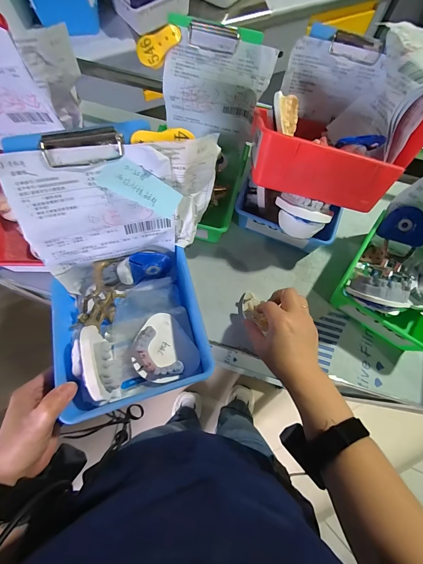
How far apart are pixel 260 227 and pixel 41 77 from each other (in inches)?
12.61

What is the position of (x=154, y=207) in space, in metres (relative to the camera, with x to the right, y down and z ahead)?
(-0.057, -0.075, 0.287)

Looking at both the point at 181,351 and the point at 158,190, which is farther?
the point at 181,351

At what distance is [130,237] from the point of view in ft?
1.063

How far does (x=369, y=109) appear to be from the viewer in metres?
0.398

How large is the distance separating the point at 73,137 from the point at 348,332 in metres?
0.432

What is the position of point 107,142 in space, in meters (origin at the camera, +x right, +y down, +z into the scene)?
(-0.093, -0.125, 0.256)

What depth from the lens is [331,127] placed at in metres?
0.417

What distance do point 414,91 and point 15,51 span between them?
0.382 m

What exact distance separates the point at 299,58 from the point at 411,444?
4.517ft

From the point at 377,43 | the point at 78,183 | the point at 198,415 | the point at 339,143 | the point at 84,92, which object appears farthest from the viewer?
the point at 198,415

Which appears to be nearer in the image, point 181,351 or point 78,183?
point 78,183

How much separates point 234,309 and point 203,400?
0.906m

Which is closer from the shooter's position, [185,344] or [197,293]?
[185,344]

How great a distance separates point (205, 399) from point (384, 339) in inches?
36.71

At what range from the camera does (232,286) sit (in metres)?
0.455

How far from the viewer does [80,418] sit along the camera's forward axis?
0.885ft

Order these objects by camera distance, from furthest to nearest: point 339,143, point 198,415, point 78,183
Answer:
point 198,415 → point 339,143 → point 78,183

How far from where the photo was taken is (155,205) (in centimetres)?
28.6

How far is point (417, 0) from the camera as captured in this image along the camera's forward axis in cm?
105.4

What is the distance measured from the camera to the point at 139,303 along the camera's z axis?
36.9 centimetres

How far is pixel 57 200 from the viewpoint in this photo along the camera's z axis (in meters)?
0.264

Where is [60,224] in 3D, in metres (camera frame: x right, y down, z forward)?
(-0.148, -0.057, 0.280)
